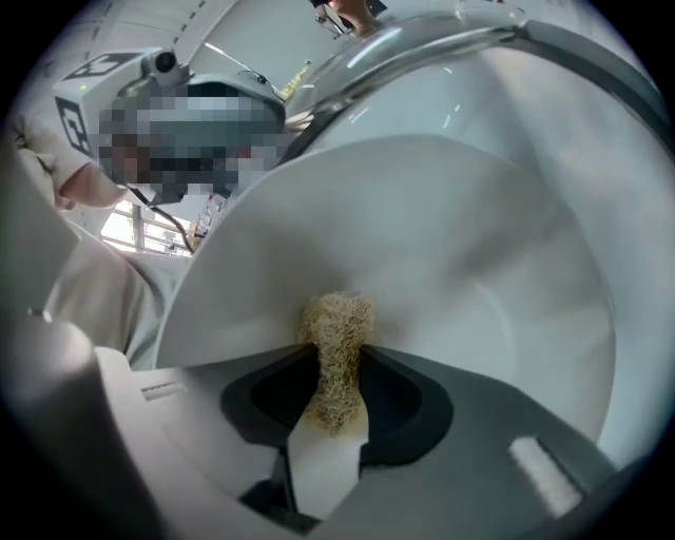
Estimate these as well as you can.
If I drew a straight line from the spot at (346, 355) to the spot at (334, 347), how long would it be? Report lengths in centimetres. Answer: roughly 0.8 cm
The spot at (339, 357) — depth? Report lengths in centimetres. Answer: roughly 8.4 cm
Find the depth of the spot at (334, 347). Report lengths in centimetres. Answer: roughly 8.4 cm
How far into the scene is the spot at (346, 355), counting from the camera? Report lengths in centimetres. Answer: roughly 8.4 cm
